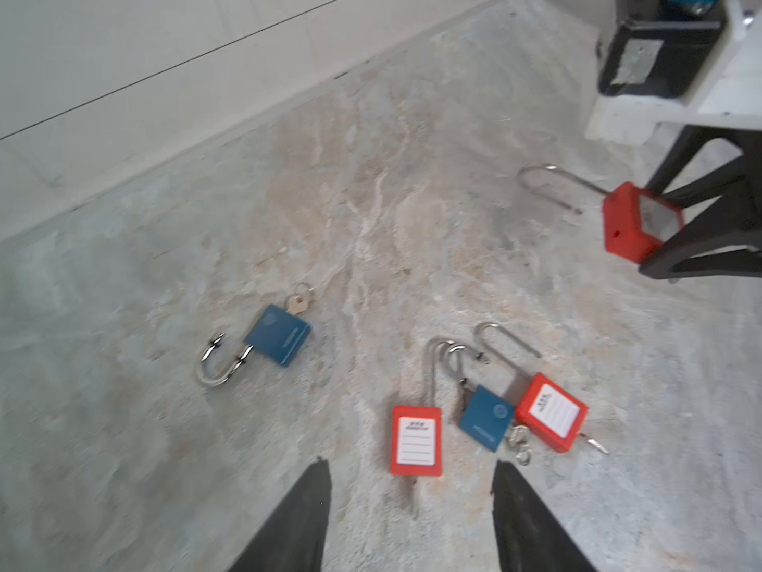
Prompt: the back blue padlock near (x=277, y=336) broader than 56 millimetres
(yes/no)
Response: No

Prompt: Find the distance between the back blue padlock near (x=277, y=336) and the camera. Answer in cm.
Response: It's roughly 30.3 centimetres from the lens.

